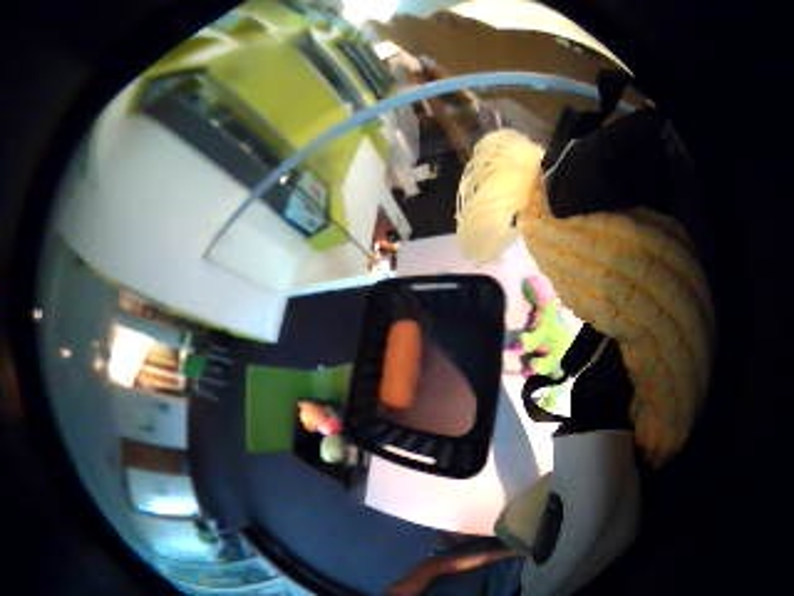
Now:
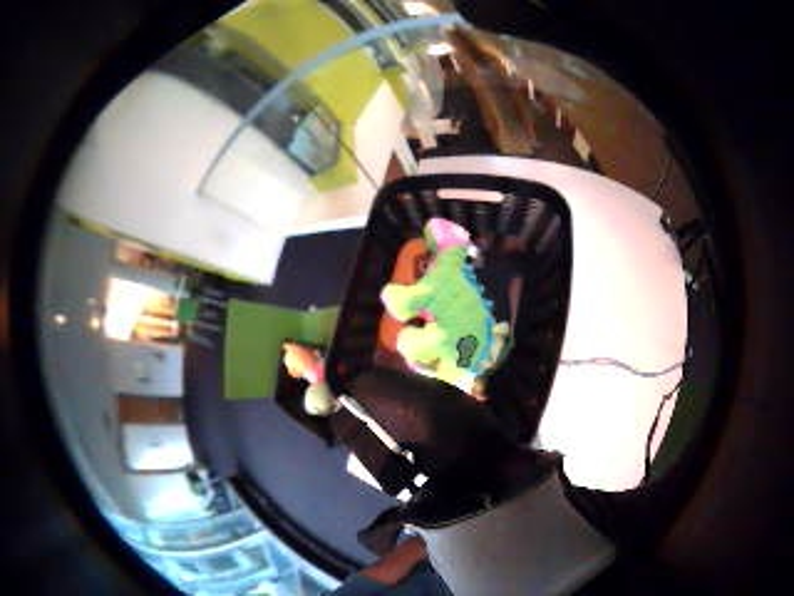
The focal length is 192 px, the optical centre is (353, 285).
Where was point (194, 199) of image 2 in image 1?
[200, 264]
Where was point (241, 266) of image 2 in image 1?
[246, 326]
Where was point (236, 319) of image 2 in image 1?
[254, 382]
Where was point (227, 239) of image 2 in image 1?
[231, 300]
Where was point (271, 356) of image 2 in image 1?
[288, 413]
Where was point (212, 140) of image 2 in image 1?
[214, 207]
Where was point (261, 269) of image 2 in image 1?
[266, 328]
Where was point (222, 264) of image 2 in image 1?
[227, 323]
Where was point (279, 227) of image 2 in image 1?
[280, 287]
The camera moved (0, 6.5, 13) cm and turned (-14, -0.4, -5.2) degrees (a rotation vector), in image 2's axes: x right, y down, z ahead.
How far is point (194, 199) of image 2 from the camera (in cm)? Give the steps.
Match in image 1: (200, 264)
Lens distortion: too large to triangulate
Depth by eye ≈ 124.2 cm
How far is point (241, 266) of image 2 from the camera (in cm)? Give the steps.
Match in image 1: (246, 326)
Lens distortion: too large to triangulate
Depth by eye ≈ 167.3 cm
